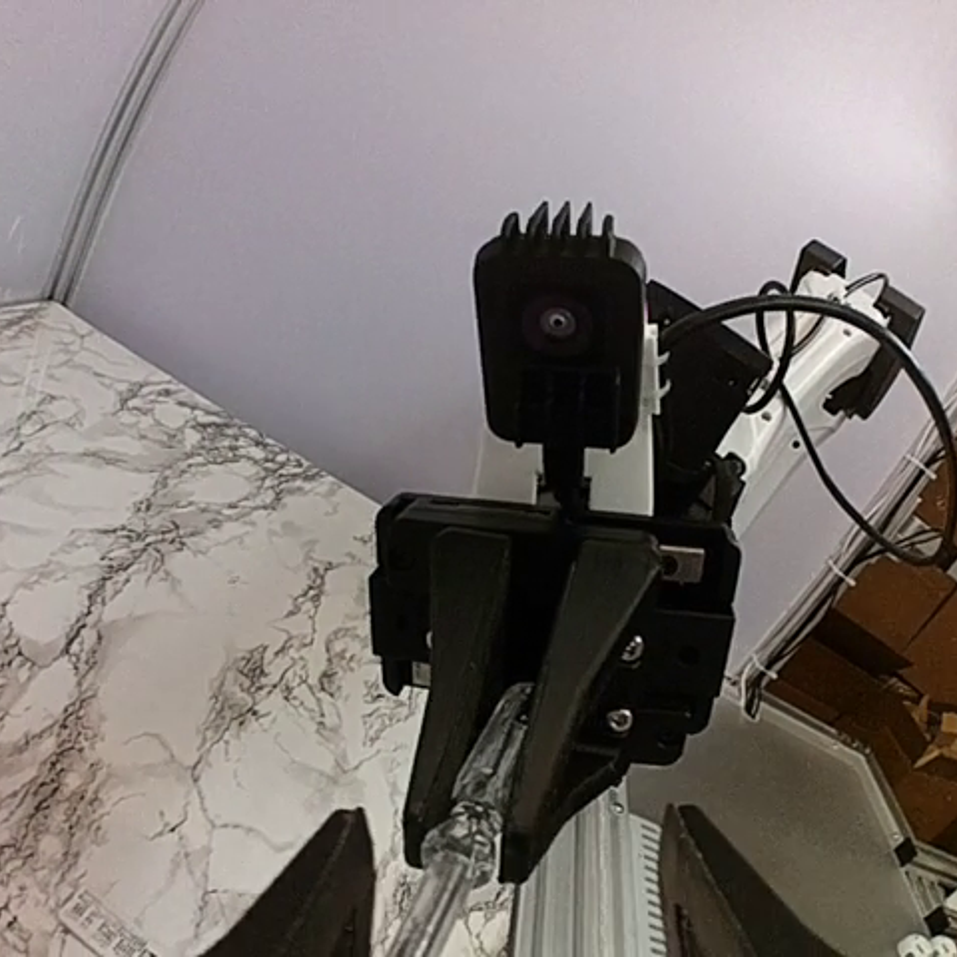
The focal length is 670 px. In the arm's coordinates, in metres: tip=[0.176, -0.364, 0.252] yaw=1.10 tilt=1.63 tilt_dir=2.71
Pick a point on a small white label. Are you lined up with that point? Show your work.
Small white label: pixel (86, 916)
Going straight down, the gripper lands at: (466, 893)
Error right in the image ≈ -0.077 m
Error up in the image ≈ 0.068 m (as if seen from straight overhead; perspective puts the point's pixel below the landing spot)
Image right, in the arm's axes = (cos(yaw), sin(yaw)) = (cos(1.10), sin(1.10)) = (0.454, 0.891)
Image up, in the arm's axes = (-sin(yaw), cos(yaw)) = (-0.891, 0.454)
Move = error right × image right + error up × image up = -0.077 × (0.454, 0.891) + 0.068 × (-0.891, 0.454) = (-0.096, -0.038) m
New position = tip + move = (0.176, -0.364) + (-0.096, -0.038) = (0.080, -0.402) m
Distance to move = √((-0.096)² + (-0.038)²) = 0.103 m
Lined up (within 0.02 m)? 0.103 ≥ 0.02, so no
